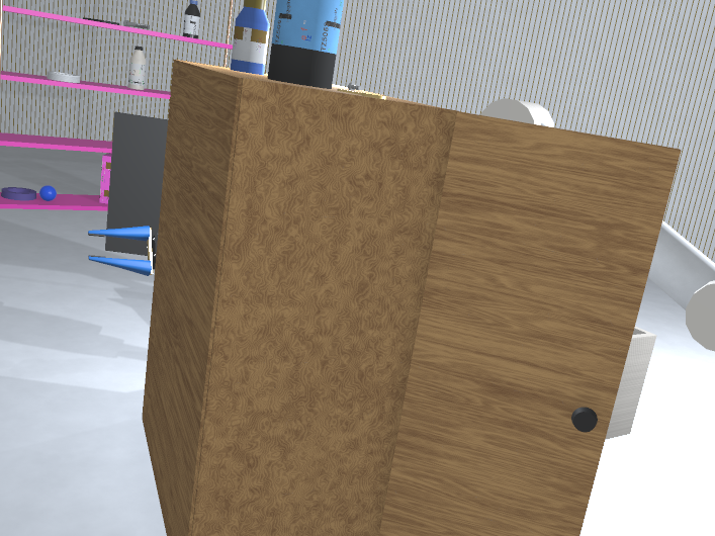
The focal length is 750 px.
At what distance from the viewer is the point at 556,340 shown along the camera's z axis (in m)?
0.83

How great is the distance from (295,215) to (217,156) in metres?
0.11

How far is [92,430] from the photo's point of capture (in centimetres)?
123.2

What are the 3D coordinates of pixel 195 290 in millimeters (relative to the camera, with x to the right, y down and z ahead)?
(-191, 27, 886)

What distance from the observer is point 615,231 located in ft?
2.59

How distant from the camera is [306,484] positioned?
2.917 feet

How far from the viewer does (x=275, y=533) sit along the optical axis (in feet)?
2.93

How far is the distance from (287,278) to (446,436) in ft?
0.90

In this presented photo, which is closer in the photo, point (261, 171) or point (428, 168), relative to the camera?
point (261, 171)

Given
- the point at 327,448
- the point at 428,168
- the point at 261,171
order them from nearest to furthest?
the point at 261,171
the point at 428,168
the point at 327,448

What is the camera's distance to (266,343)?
81.7 cm

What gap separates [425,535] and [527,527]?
127 millimetres

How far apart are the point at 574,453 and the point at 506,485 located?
0.300 feet

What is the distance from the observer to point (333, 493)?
0.91 m

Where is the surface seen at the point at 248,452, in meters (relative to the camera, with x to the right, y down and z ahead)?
(-0.124, 0.209, 0.848)

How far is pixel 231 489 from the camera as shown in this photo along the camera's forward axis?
85.4 cm

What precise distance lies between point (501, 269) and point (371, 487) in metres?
0.32

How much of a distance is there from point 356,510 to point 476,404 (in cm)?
20.8

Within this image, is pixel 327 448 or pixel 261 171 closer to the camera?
pixel 261 171

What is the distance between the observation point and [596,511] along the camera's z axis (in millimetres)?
1223

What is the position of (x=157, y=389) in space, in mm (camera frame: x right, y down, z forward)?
(-305, 186, 1141)

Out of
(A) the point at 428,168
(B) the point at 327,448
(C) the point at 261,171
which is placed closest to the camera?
(C) the point at 261,171
